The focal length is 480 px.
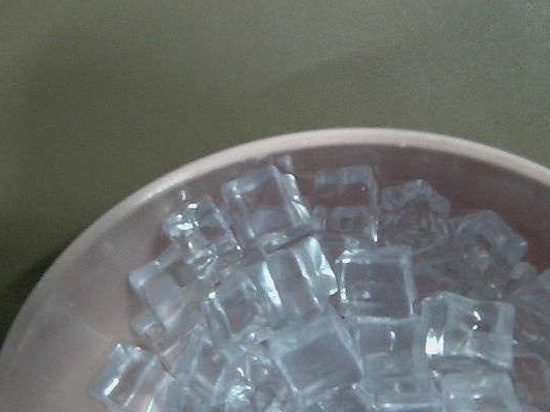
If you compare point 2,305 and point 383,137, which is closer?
point 383,137

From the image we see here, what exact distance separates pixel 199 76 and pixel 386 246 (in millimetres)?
105

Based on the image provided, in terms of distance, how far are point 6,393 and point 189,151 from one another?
0.377ft

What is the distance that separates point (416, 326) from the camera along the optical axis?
0.542ft

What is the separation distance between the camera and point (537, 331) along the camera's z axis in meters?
0.161

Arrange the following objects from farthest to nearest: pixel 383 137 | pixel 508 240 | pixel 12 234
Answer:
pixel 12 234
pixel 508 240
pixel 383 137

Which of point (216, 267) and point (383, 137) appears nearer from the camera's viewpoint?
point (383, 137)

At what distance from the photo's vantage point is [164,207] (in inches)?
5.87

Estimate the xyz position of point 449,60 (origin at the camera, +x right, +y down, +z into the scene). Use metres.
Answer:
(0.072, -0.060, 0.198)

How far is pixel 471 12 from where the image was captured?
0.635 feet

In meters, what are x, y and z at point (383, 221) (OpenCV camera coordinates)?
(0.038, 0.005, 0.167)

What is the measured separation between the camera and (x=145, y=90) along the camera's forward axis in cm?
20.3

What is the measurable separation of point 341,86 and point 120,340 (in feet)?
0.443

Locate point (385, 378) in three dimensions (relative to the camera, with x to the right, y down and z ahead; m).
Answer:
(0.038, 0.058, 0.165)

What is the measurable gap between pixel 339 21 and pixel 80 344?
158mm

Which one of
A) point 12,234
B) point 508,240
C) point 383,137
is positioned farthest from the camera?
point 12,234

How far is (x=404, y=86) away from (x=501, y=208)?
75mm

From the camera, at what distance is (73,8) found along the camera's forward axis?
0.642 feet

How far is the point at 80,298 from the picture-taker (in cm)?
15.1

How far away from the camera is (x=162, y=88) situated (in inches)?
7.98

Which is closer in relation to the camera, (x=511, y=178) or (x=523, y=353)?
(x=511, y=178)

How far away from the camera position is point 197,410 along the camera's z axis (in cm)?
17.6

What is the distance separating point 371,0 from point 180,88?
86mm
